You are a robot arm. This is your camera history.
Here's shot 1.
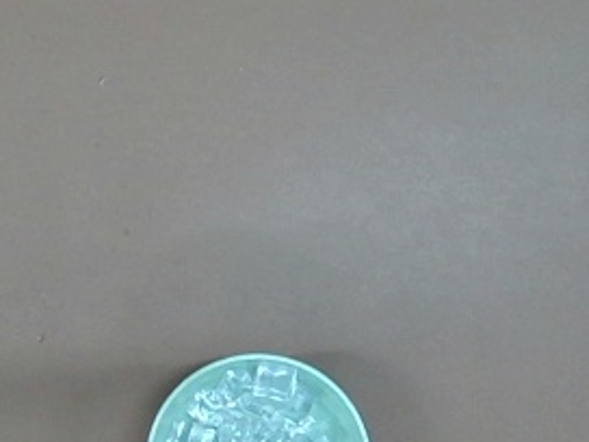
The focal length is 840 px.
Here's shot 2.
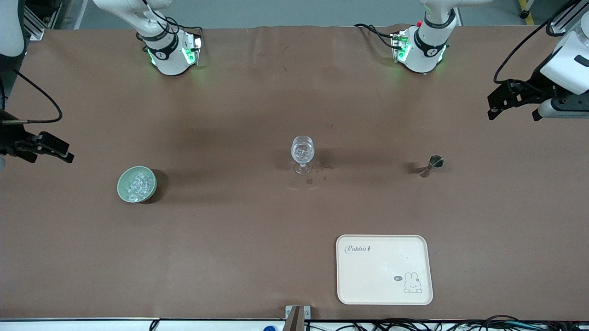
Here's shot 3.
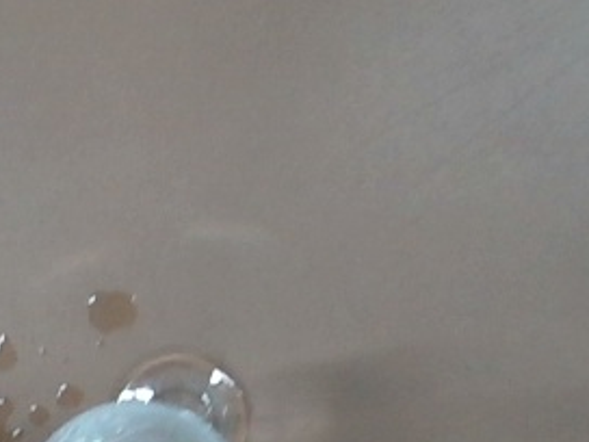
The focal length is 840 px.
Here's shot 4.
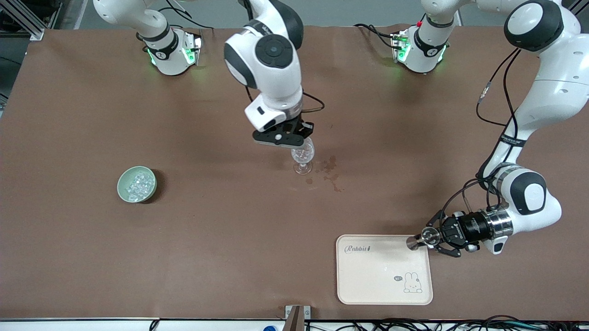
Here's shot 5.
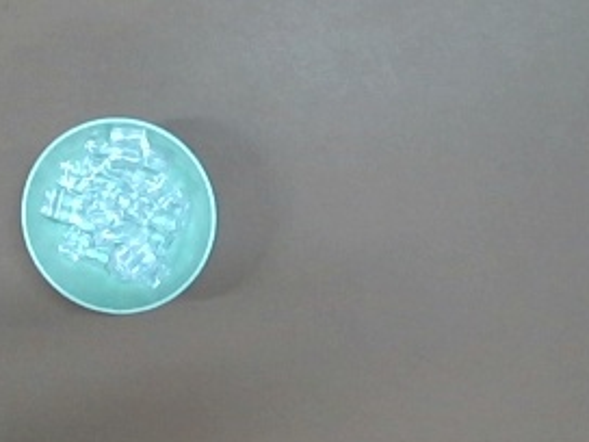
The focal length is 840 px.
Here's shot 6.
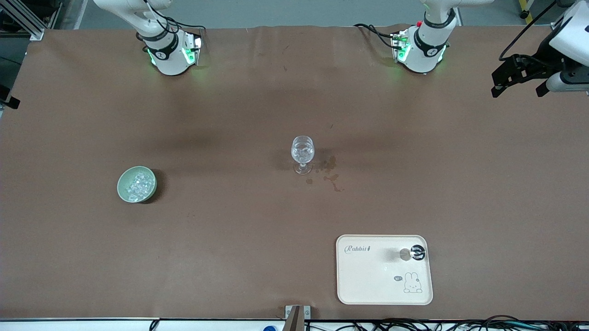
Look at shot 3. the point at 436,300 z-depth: 413 mm.
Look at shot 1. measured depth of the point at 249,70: 554 mm.
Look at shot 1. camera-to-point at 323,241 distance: 548 mm.
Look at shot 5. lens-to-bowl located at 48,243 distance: 589 mm.
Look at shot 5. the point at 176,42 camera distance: 617 mm.
